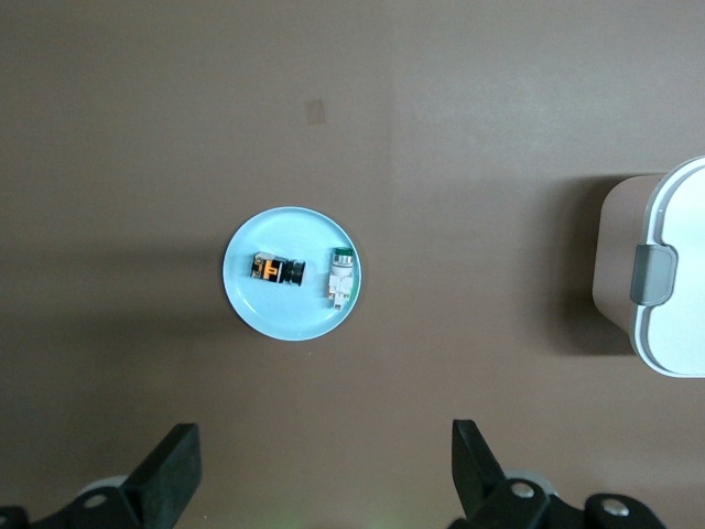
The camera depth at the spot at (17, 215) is 57 centimetres.
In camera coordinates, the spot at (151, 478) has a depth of 11 centimetres.
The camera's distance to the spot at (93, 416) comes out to 64 centimetres.
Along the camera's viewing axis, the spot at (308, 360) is 62 centimetres out.
